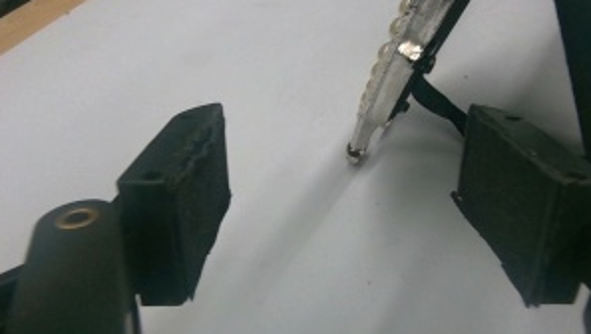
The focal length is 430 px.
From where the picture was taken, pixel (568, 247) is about 0.077 m away.
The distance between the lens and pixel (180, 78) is 0.261 m.
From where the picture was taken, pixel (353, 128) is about 0.213 m away.
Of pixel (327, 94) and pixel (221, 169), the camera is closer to pixel (221, 169).
